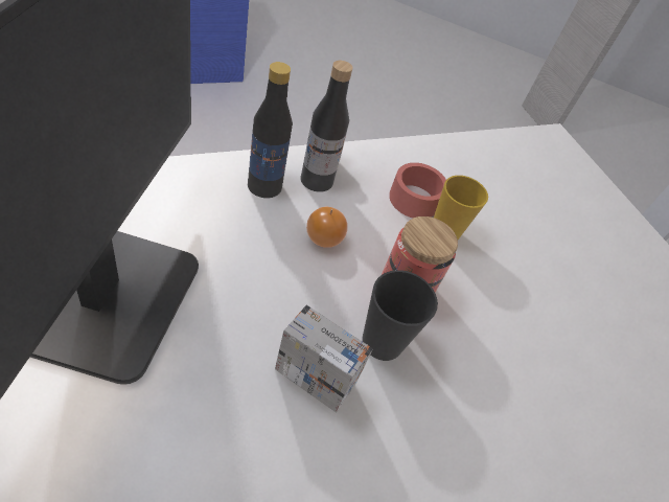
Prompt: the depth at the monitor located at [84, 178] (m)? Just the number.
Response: 0.554

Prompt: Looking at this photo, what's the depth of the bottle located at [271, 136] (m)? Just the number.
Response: 0.826

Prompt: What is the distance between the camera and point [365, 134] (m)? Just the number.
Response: 2.491

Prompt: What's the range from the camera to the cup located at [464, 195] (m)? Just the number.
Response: 0.919

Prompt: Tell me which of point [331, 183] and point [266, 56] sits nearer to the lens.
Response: point [331, 183]

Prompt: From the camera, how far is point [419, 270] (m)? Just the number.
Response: 0.758

